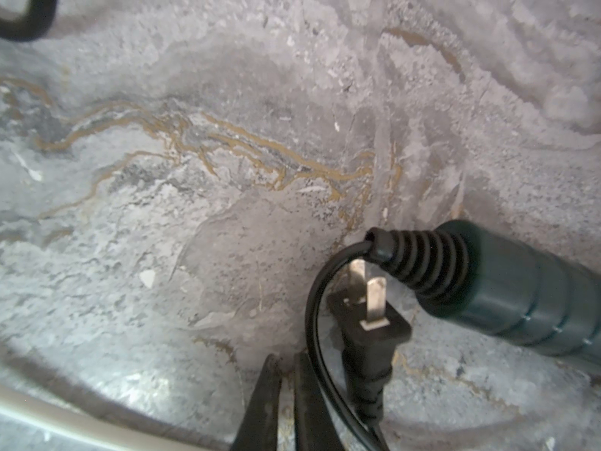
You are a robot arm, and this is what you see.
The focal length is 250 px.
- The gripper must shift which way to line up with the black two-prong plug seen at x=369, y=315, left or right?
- Easy: right.
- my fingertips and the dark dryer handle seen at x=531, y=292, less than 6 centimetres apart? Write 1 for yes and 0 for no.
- 0
